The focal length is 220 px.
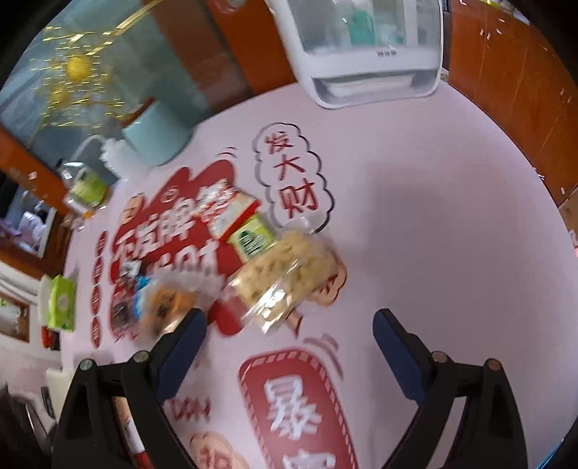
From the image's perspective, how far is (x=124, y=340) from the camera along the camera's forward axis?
10.01 inches

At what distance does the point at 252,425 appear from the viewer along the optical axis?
0.173 m

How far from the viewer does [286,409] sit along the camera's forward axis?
17.4cm

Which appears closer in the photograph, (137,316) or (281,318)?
(281,318)

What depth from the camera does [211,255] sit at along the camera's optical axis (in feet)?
0.860

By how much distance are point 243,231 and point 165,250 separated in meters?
0.141

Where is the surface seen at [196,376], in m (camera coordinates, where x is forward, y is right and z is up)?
(0.209, -0.109, -0.150)

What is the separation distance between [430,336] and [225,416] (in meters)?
0.227

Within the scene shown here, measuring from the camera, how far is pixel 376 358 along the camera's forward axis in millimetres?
173

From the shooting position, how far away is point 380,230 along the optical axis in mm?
217

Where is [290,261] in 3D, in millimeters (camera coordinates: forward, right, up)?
(192, 0, -11)

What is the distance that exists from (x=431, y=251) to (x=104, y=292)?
52.0cm

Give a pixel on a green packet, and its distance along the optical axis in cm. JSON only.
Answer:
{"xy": [253, 240], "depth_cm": 23.2}

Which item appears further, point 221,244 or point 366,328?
point 221,244

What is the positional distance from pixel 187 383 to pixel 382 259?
0.263 meters

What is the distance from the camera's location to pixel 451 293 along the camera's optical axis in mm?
173

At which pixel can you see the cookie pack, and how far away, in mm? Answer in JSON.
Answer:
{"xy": [170, 303], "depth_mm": 204}

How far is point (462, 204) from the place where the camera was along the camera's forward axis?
0.199 meters

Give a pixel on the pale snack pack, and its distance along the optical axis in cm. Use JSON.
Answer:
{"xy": [285, 274], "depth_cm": 19.1}

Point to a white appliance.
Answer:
(369,51)

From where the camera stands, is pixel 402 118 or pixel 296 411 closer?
pixel 296 411
